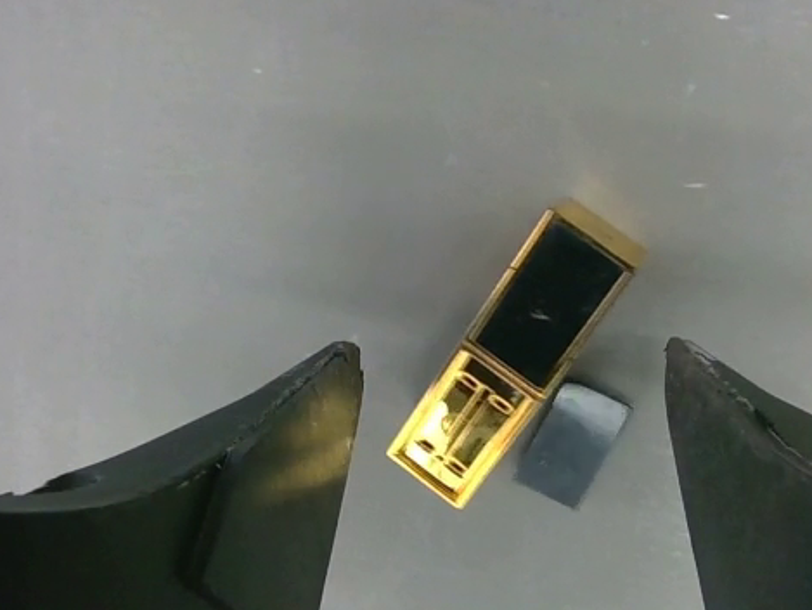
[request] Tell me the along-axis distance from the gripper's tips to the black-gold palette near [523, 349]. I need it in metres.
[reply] Around 0.007m forward.
